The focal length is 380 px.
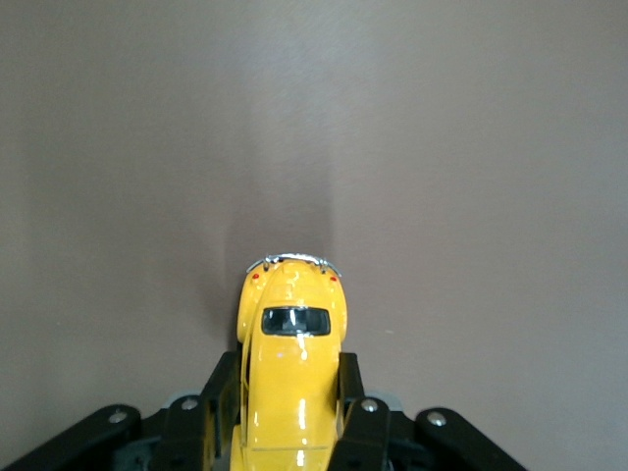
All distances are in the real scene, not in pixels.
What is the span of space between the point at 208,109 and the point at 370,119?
7.9 cm

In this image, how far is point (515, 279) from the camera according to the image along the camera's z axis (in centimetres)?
21.0

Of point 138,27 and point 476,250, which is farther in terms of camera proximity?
point 476,250

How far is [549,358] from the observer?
0.710ft

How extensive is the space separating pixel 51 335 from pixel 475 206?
216mm

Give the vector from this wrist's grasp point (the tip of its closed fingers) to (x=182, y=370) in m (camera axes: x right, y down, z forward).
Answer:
(-0.053, 0.004, 0.016)

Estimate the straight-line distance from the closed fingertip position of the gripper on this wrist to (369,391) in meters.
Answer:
0.047

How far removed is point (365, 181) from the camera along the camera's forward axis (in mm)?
192

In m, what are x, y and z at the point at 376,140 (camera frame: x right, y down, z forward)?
(0.030, -0.049, 0.193)

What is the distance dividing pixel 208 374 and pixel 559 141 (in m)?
0.226

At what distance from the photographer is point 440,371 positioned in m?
0.204

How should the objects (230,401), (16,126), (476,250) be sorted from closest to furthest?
(230,401) → (16,126) → (476,250)

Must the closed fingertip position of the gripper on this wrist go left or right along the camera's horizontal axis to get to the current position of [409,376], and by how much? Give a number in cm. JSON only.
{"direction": "right", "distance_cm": 6.0}

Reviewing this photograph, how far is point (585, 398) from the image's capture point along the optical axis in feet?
0.729

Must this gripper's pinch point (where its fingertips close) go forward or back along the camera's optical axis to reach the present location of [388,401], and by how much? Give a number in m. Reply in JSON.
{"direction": "forward", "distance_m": 0.031}

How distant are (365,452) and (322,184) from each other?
4.96 inches

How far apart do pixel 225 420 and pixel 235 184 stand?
10.2 centimetres

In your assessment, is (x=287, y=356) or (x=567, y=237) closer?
(x=287, y=356)

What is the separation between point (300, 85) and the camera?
0.185 metres

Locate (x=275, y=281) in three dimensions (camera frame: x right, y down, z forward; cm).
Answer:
(-1.7, 1.8, 15.4)

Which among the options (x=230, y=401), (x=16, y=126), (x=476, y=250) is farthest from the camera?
(x=476, y=250)

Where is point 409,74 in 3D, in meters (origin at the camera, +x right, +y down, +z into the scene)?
(0.048, -0.084, 0.195)

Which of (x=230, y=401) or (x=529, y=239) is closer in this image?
(x=230, y=401)

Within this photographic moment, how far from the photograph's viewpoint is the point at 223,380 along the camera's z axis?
134 millimetres

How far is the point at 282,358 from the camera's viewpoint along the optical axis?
144mm

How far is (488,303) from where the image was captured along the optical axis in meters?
0.208

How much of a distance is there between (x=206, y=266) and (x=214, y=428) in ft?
0.256
